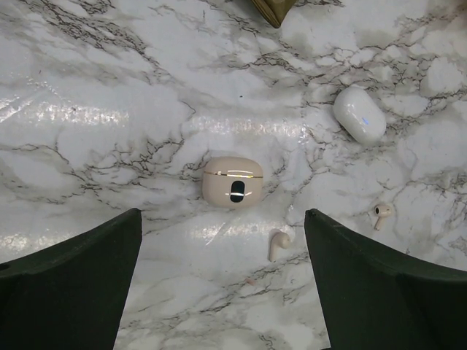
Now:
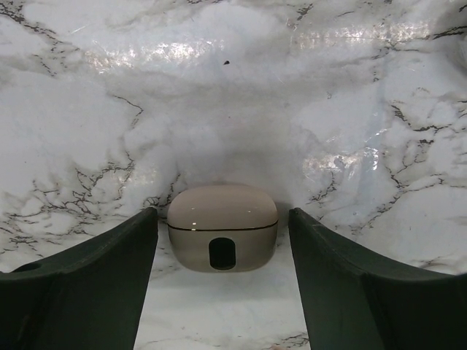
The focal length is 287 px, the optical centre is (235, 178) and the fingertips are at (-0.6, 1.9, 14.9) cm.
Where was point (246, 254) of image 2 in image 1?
[249, 192]
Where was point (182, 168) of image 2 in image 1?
[211, 147]
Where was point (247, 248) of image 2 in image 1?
[250, 188]
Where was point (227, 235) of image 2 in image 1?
[241, 179]
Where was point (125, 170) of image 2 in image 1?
[178, 144]
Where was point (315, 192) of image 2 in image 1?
[275, 170]
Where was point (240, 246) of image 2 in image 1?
[247, 186]
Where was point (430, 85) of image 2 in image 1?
[322, 123]
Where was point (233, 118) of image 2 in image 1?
[240, 124]
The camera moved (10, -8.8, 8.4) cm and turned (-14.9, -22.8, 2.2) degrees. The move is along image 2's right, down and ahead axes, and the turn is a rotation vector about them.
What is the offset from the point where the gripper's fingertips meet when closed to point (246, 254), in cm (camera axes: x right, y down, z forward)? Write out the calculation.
Match in image 1: (249, 192)
Lens distortion: small
With the camera's turn undone = (249, 192) rotated by (14.9, 22.8, -2.2) degrees = (374, 110)
Disparity in y = 110 - 254 = -144 px
Pixels from centre = 110 - 178 = -68 px
Depth = (focal length · move down - pixels from centre · move ahead) / disparity = (287 · (-8.8) - (-68) · 8.4) / (-144) = (-2525.6 - (-571.2)) / (-144) = -1954.4 / (-144) = 13.6 cm
Right of the camera = (x - centre x) · depth / focal length = (246 - 235) · 13.6 / 287 = 0.5 cm
Down from the camera = (y - centre y) · depth / focal length = (254 - 178) · 13.6 / 287 = 3.6 cm
From the fingertips = (right, down, depth) - fingertips = (0.5, 3.6, 13.6) - (-0.6, 1.9, 14.9) = (1.1, 1.7, -1.3) cm
Is that point where the fingertips would close? yes
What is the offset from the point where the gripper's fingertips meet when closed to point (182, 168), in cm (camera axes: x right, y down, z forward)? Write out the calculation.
Match in image 1: (211, 147)
Lens distortion: small
With the camera's turn undone = (211, 147) rotated by (14.9, 22.8, -2.2) degrees = (328, 62)
Disparity in x = 328 - 182 = 146 px
Pixels from centre = 328 - 235 = 93 px
Depth = (focal length · move right - pixels from centre · move ahead) / disparity = (287 · 10 - 93 · 8.4) / 146 = (2870 - 781.2) / 146 = 2088.8 / 146 = 14.3 cm
Right of the camera = (x - centre x) · depth / focal length = (182 - 235) · 14.3 / 287 = -2.6 cm
Down from the camera = (y - centre y) · depth / focal length = (168 - 178) · 14.3 / 287 = -0.5 cm
From the fingertips = (right, down, depth) - fingertips = (-2.6, -0.5, 14.3) - (-0.6, 1.9, 14.9) = (-2.0, -2.4, -0.6) cm
Is that point where the fingertips would close? no
